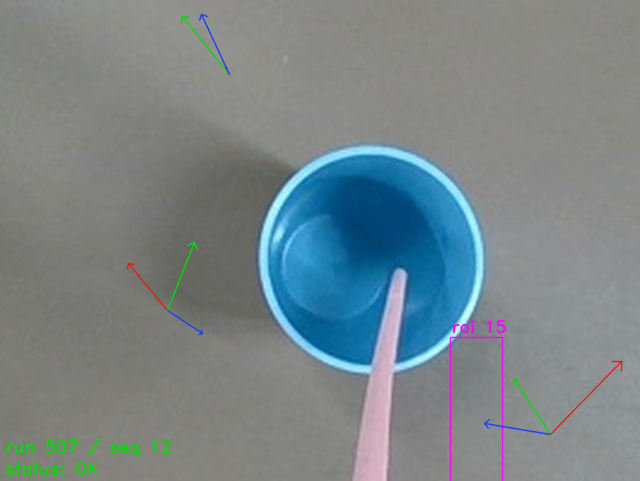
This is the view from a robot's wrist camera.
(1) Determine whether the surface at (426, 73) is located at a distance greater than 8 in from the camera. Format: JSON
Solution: {"answer": true}
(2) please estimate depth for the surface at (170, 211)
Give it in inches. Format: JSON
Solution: {"answer_in": 16}
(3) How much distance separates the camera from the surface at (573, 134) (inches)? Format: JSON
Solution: {"answer_in": 17}
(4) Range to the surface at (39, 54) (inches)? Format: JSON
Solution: {"answer_in": 16}
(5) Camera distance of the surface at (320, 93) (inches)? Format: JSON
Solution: {"answer_in": 17}
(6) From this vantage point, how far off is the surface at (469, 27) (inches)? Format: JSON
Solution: {"answer_in": 17}
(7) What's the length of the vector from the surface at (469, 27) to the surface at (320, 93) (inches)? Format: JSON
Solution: {"answer_in": 3}
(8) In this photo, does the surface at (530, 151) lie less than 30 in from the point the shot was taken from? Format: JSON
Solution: {"answer": true}
